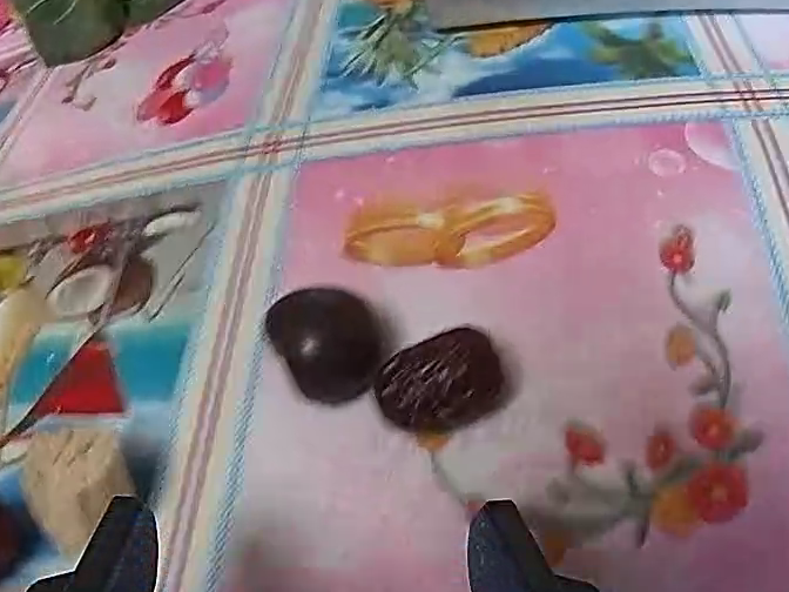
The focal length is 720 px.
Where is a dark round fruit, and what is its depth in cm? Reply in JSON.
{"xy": [329, 338], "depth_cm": 15.2}
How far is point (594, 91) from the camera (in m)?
0.19
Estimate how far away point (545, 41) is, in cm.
21.5
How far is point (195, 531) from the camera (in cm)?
15.6
